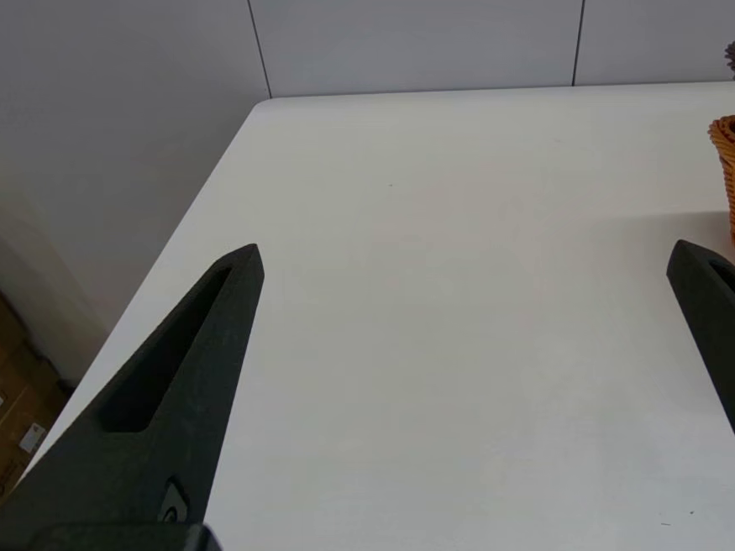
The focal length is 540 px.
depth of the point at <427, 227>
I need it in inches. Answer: roughly 18.9 inches
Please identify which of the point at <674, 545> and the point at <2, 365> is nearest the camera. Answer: the point at <674, 545>
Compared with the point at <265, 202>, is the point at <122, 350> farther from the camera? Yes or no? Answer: no
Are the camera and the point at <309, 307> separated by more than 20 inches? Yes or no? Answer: no
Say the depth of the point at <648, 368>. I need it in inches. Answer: roughly 13.2 inches
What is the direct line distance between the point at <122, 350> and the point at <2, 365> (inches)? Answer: roughly 32.6 inches
